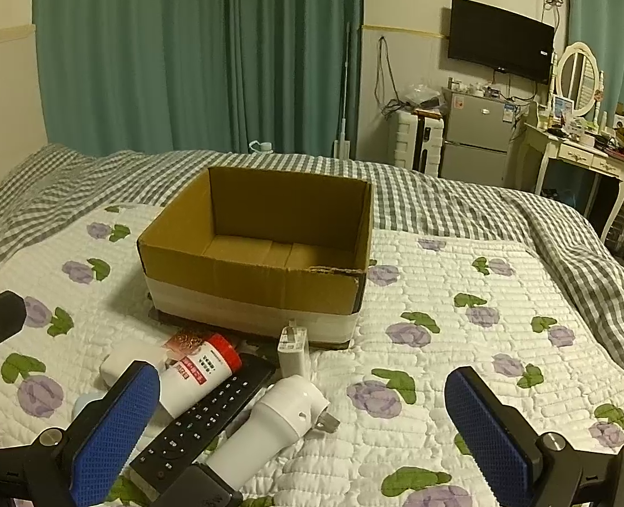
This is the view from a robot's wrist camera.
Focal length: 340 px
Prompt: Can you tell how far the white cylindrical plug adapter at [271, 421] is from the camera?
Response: 0.221 m

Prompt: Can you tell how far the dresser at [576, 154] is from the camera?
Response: 1.542 m

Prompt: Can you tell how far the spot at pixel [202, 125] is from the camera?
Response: 1.979 m

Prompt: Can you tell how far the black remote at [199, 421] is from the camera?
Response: 0.238 m

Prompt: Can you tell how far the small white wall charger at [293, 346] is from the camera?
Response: 0.286 m

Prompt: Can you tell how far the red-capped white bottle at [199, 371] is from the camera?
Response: 0.249 m

